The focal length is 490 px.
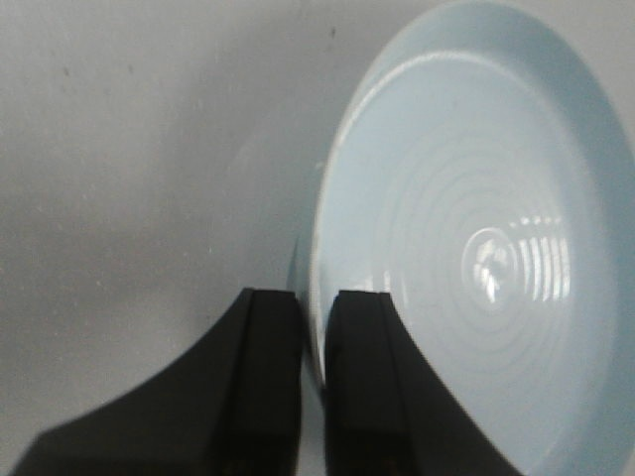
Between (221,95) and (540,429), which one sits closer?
(221,95)

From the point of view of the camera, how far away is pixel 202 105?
0.519 feet

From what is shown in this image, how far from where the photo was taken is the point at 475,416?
0.572 ft

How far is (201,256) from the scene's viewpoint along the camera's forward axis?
0.156 meters

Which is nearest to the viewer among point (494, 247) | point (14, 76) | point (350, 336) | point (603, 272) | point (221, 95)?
point (350, 336)

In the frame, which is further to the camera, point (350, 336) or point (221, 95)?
point (221, 95)

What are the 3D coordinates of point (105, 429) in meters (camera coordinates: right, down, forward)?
(-0.029, 0.029, 0.066)

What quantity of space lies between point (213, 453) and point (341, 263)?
9.2 centimetres

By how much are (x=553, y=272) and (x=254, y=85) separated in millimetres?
140

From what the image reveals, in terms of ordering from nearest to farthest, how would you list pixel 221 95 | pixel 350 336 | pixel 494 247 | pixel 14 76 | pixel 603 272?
pixel 350 336 < pixel 14 76 < pixel 221 95 < pixel 494 247 < pixel 603 272

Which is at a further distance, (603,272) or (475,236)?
(603,272)

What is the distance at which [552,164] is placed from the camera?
0.659ft

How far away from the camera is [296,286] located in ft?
0.553

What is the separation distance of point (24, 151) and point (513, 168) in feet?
0.545

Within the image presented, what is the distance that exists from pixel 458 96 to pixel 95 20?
0.401 feet

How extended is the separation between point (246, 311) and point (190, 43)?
97 millimetres

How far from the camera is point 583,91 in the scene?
0.201 m

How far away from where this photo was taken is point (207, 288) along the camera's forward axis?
6.16 inches

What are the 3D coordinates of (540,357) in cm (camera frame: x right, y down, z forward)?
(8.8, 5.6, 19.4)

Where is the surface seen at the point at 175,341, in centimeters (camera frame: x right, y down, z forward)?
(-4.4, 3.9, 15.2)

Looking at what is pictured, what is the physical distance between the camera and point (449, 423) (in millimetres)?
75

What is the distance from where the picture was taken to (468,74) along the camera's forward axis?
179 millimetres

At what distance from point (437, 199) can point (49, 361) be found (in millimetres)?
131
